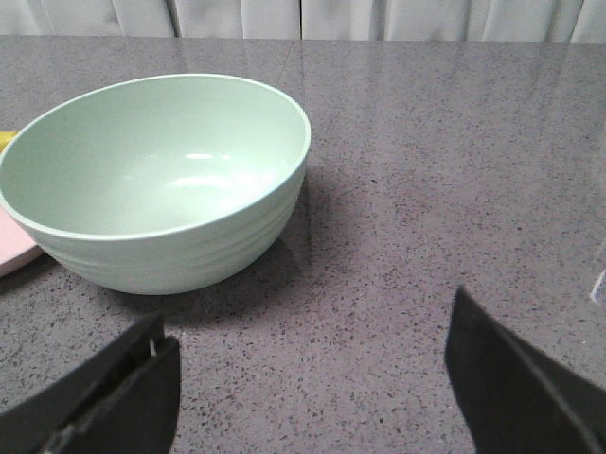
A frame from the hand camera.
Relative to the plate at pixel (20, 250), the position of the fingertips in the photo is lower.
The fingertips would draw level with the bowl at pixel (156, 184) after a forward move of 277 millimeters.
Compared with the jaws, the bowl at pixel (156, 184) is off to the left.
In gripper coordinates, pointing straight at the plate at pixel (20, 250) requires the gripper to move down.
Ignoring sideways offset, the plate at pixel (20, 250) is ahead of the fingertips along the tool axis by 198 millimeters.
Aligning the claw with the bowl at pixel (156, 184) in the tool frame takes 125 millimeters left and 42 millimeters down.
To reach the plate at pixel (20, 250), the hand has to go left.
